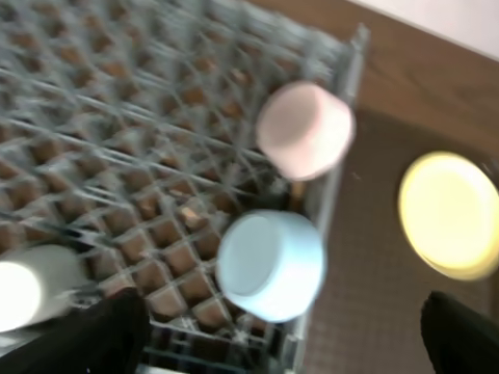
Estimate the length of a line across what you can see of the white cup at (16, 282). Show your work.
Physical size ≈ 6.2 cm
Edges: (8, 253), (29, 324)
Apparent size = √((29 - 8)² + (324 - 253)²) = 74 px
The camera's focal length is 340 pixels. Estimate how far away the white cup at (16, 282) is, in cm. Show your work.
Depth = focal length × physical size / apparent size = 340 × 6.2 / 74 = 28.5 cm
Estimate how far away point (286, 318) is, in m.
0.334
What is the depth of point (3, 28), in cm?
40.6
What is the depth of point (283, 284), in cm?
31.4
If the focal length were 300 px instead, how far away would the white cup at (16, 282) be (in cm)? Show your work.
Depth = focal length × physical size / apparent size = 300 × 6.2 / 74 = 25.1 cm
